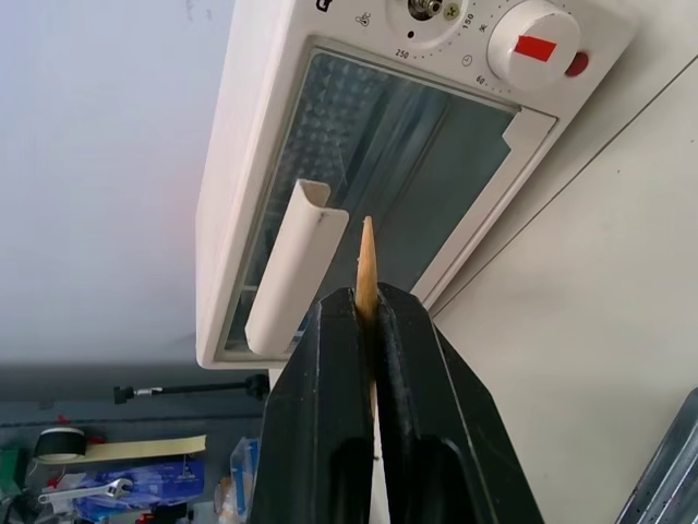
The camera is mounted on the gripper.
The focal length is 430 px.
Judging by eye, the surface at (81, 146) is 0.61 meters from the camera.
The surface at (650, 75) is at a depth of 0.24 meters.
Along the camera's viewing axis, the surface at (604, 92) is 0.26 meters out.
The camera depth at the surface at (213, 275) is 0.31 meters.
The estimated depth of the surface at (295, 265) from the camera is 0.24 meters.
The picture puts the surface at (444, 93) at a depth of 0.25 meters.
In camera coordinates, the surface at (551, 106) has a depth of 0.25 meters.
